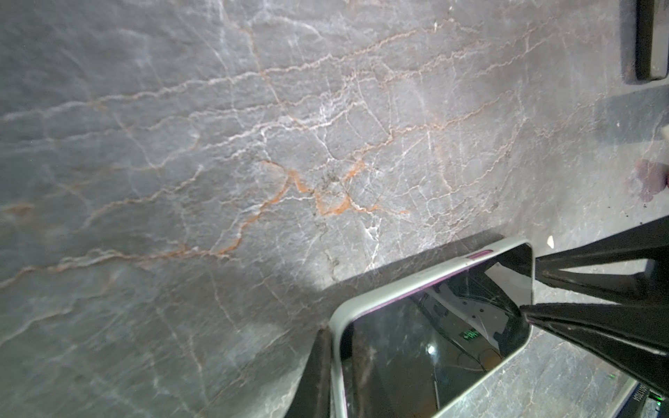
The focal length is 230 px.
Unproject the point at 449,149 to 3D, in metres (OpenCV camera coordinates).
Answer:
(0.061, -0.030, 0.133)

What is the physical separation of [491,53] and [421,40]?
0.192ft

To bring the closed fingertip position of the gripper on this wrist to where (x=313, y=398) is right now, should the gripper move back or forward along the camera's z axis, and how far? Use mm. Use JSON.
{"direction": "back", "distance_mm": 33}

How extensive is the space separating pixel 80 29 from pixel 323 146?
0.077 meters

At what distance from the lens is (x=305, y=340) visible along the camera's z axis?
0.329 ft

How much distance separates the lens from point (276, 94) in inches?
3.54

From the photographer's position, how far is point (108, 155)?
0.069 meters

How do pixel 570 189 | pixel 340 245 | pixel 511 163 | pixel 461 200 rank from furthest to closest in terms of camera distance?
1. pixel 570 189
2. pixel 511 163
3. pixel 461 200
4. pixel 340 245

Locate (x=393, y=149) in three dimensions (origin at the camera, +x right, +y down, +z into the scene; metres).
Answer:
(0.025, -0.026, 0.116)

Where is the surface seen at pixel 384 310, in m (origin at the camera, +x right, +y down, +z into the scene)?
(0.019, 0.043, 0.103)

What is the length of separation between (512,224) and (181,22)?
0.205 meters

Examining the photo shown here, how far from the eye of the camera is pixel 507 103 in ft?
0.509

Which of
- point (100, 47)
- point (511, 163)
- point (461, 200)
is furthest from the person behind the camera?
point (511, 163)

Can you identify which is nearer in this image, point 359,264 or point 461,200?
point 359,264

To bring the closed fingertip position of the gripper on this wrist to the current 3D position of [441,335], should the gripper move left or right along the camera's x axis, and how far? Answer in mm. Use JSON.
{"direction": "right", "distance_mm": 53}

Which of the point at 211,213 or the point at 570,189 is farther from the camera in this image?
the point at 570,189

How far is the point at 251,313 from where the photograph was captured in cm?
9.0

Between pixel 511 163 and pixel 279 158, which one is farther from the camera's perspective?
pixel 511 163

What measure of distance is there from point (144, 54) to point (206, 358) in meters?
0.096

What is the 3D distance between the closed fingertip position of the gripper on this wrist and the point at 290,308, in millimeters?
24

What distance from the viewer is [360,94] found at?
0.106 meters

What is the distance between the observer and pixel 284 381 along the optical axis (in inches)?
3.83

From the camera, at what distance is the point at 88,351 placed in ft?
0.230

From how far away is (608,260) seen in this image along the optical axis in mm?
137

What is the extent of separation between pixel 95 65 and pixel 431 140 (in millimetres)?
133

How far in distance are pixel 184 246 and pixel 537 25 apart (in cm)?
24.8

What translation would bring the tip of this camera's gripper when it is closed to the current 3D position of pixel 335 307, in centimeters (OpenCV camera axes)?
(-0.2, -0.8, 1.2)
